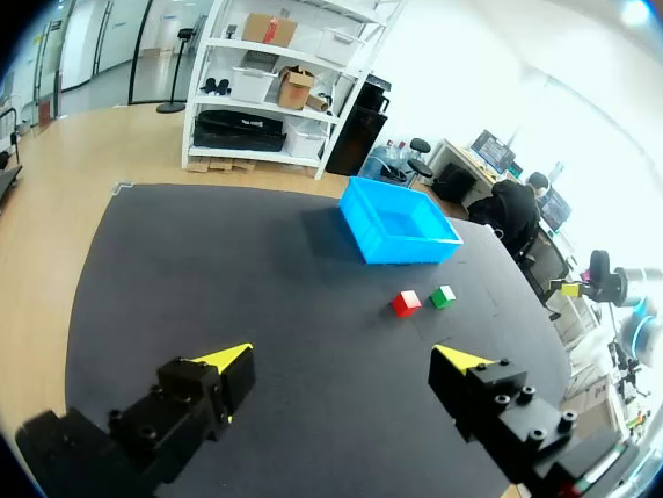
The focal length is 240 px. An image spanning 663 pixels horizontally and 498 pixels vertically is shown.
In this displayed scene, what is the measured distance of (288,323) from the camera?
28.7 cm

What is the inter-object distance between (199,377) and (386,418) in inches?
10.32

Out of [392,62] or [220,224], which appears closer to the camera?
[220,224]

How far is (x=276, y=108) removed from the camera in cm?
140.4

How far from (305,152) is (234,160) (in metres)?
0.560

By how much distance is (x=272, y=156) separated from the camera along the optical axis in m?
1.743

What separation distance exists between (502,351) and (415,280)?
258 mm

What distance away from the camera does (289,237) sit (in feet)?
1.281

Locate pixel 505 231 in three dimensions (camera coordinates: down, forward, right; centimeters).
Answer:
(-15.9, 162.7, 142.3)

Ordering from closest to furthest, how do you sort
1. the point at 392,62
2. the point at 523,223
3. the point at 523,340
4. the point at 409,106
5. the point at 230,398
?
1. the point at 230,398
2. the point at 523,340
3. the point at 523,223
4. the point at 392,62
5. the point at 409,106

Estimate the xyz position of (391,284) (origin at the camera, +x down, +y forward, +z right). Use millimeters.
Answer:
(60, 401, 101)

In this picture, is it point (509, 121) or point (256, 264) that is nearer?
point (256, 264)

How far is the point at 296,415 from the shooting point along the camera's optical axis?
0.211 m

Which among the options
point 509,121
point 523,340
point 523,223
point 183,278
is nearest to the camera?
point 183,278

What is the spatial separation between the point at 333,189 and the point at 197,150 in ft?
3.709

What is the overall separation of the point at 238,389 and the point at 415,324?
33.0 centimetres

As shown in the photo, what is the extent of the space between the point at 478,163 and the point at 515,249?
1.305 meters

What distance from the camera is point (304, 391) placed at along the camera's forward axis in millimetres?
233

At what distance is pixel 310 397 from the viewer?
23.0 cm

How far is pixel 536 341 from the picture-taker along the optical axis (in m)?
0.461

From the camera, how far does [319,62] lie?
50.50 inches

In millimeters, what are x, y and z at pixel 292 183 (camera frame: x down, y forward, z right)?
(-501, 1823, -300)
